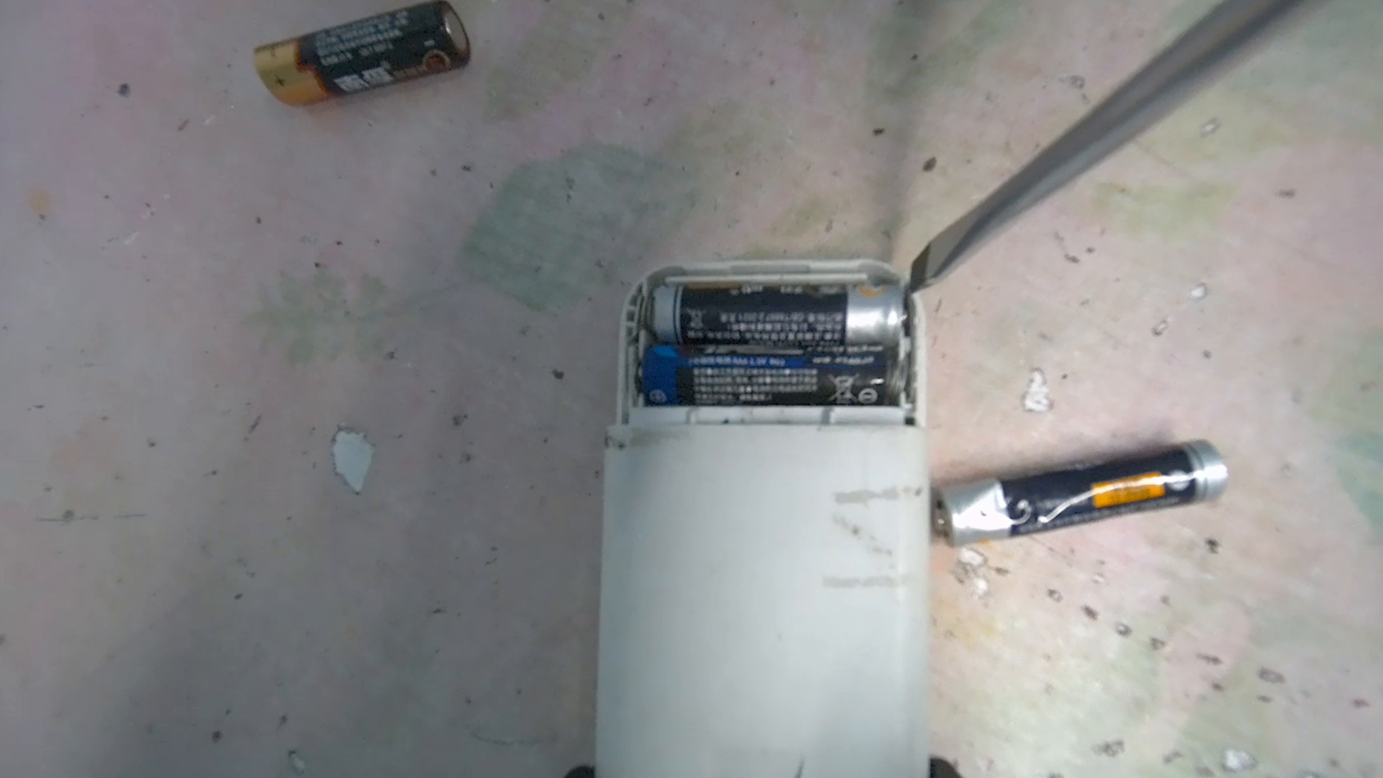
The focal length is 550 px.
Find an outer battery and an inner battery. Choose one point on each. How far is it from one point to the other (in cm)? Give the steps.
Outer battery: pixel (395, 46), depth ≈ 11.3 cm
Inner battery: pixel (815, 315), depth ≈ 9.3 cm
Gap across the image ≈ 10.1 cm
Depth gap = 11.3 - 9.3 = 2.0 cm
Total distance = √(gap across the image² + depth gap²) = √(10.1² + 2.0²) = 10.3 cm
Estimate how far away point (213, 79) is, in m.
0.130
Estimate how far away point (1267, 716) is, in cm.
9.1
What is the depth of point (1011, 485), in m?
0.091
